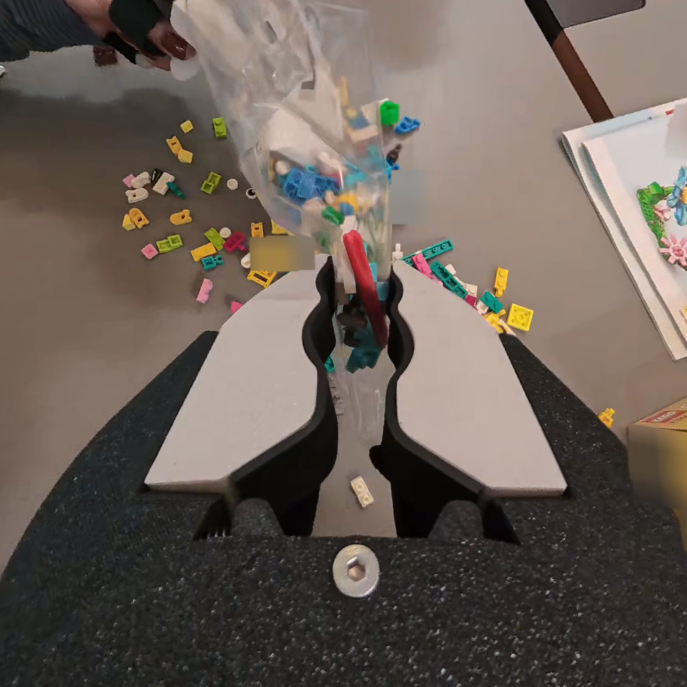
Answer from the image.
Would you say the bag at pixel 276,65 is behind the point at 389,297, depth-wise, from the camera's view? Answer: no
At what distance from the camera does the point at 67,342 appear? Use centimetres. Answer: about 28 cm
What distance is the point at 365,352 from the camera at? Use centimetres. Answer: about 13 cm
